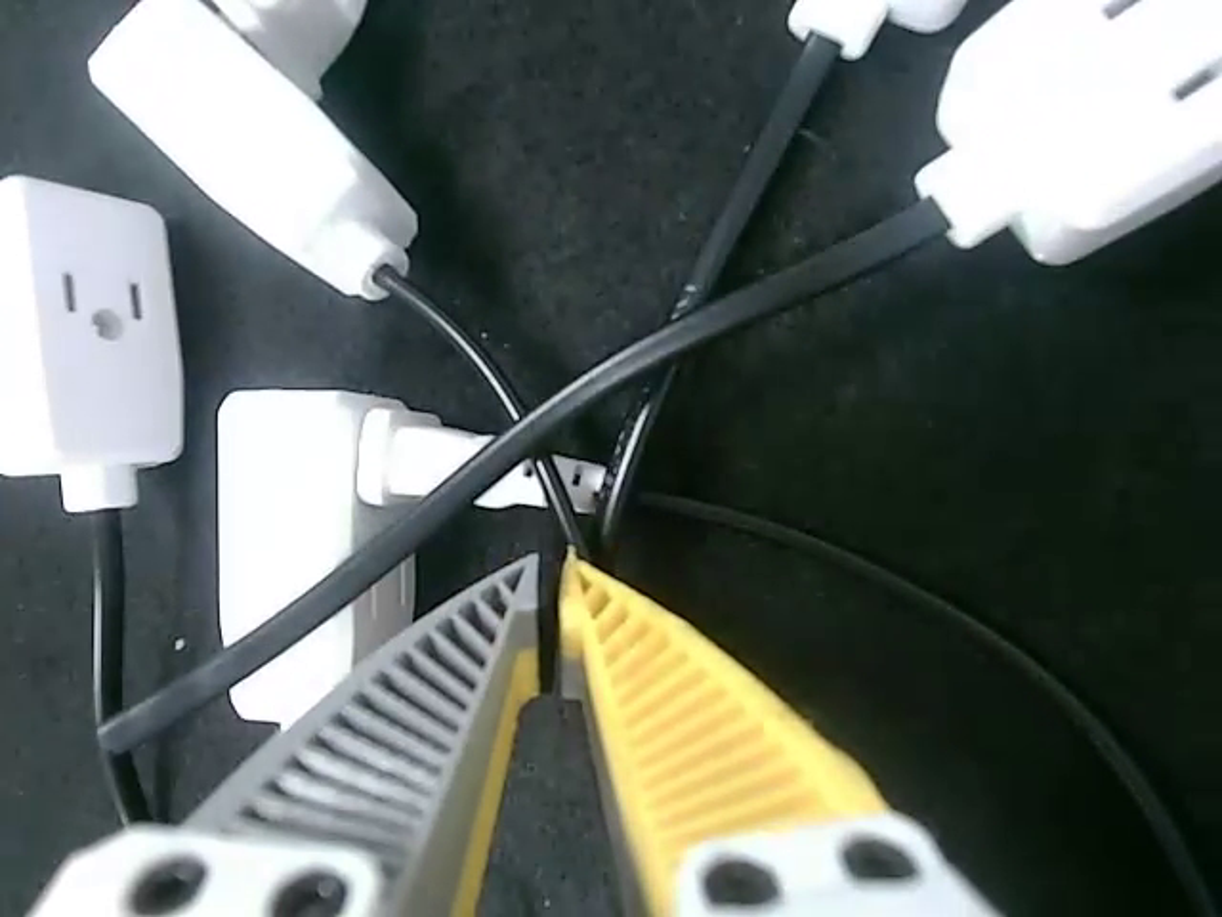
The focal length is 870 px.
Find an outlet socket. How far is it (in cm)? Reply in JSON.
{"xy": [84, 335], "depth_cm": 14.6}
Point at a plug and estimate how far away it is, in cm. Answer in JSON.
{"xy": [422, 459], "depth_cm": 12.5}
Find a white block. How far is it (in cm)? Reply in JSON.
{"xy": [289, 554], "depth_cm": 12.0}
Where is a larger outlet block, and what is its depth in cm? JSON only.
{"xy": [1077, 113], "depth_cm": 9.5}
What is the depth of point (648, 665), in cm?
10.2
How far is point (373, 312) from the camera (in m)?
0.15
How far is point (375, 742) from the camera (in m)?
0.09
